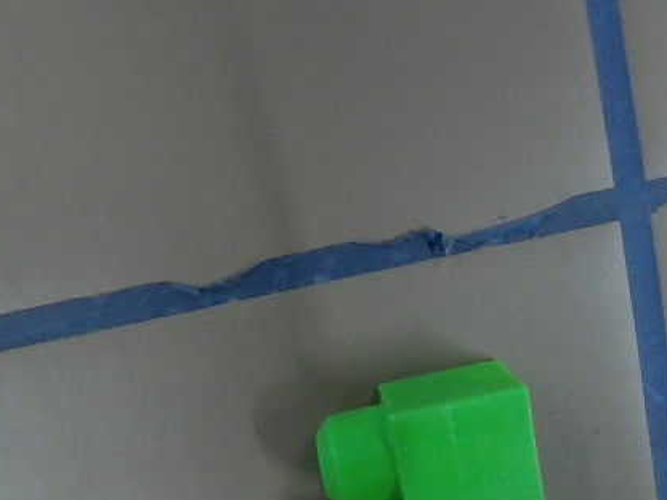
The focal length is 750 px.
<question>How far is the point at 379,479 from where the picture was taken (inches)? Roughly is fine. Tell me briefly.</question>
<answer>Measured from the camera, the point at 379,479 is 8 in away.</answer>
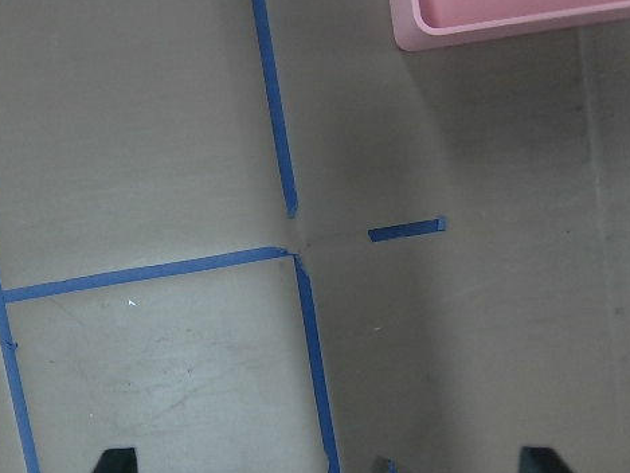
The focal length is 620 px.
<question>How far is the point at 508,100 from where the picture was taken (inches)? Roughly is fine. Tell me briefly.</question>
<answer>Measured from the camera, the point at 508,100 is 19 in away.</answer>
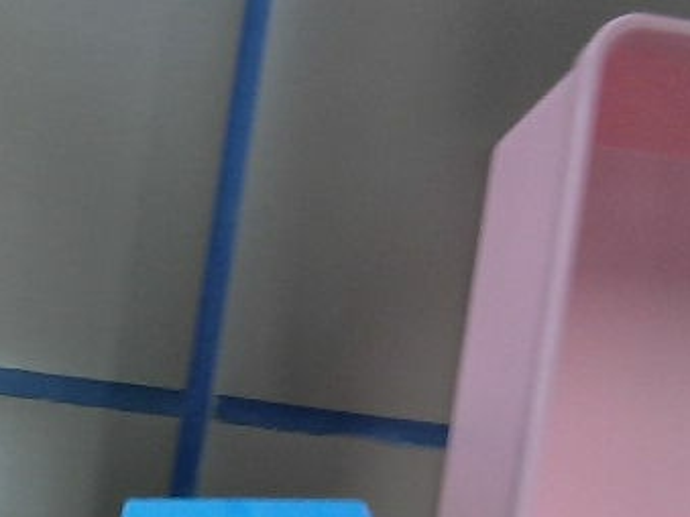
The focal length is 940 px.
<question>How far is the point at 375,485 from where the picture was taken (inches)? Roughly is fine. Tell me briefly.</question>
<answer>Measured from the camera, the point at 375,485 is 14 in away.</answer>
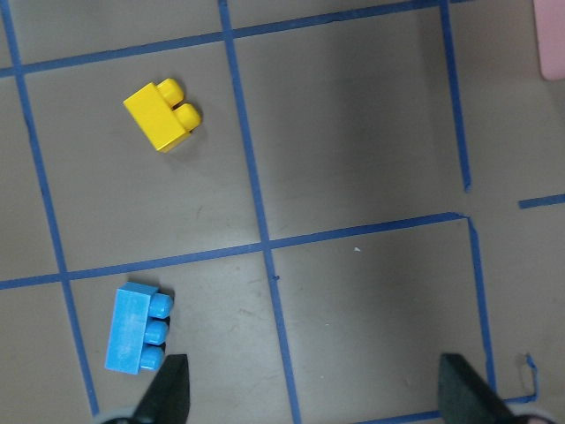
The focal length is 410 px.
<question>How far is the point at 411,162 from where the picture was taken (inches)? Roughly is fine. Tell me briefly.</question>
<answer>Measured from the camera, the point at 411,162 is 18 in away.</answer>
